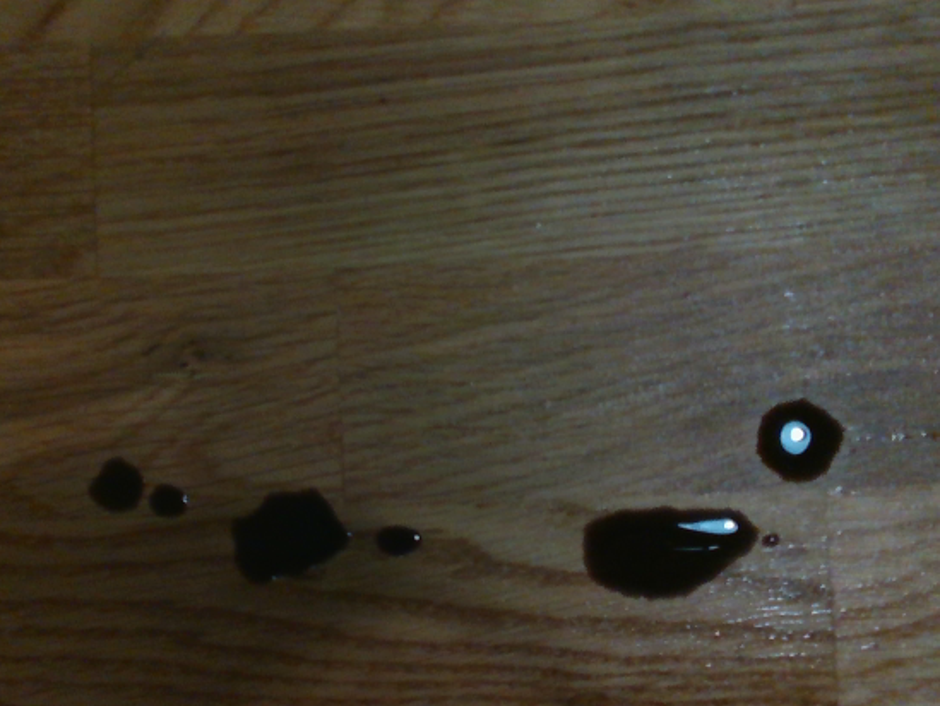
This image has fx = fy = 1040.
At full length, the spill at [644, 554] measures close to 3 cm.
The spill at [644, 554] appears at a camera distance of 20 cm.
